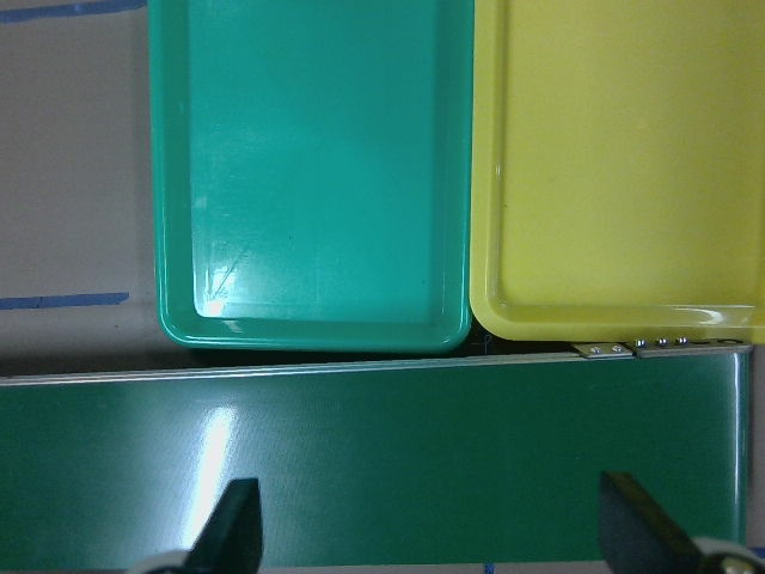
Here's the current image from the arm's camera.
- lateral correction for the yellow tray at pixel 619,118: right
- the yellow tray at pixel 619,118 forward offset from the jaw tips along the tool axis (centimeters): 29
